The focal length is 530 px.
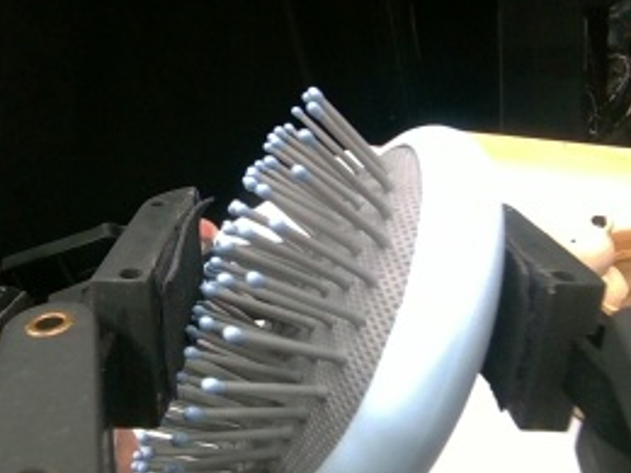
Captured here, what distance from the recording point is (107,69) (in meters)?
1.026

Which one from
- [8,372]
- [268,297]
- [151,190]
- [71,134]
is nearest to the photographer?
[8,372]

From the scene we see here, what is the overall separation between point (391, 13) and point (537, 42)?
0.374 m

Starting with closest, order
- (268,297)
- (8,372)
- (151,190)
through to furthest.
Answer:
(8,372) < (268,297) < (151,190)

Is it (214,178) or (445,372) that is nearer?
(445,372)

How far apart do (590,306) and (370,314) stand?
0.030m

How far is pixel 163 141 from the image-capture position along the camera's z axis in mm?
1147

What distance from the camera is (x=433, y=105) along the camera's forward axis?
1.488 meters

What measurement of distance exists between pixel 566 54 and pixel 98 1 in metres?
1.182

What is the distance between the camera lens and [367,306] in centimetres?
7.8

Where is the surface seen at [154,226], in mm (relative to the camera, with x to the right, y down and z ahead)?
(-28, -2, 88)

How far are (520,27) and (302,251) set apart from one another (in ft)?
4.631

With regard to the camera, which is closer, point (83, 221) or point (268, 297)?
point (268, 297)

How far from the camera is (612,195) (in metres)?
0.434

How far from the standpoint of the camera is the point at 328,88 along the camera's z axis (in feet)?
4.605

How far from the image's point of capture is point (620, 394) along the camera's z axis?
0.065 m

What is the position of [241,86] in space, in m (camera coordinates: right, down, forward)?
(-0.179, -0.363, 1.242)

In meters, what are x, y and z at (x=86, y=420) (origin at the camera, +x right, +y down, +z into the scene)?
(-0.024, 0.019, 0.053)

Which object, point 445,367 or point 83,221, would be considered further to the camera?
point 83,221

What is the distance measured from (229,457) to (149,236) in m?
0.037

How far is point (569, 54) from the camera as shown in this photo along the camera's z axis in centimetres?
143.2

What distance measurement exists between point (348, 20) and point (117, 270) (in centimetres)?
143.0

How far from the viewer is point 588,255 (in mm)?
213
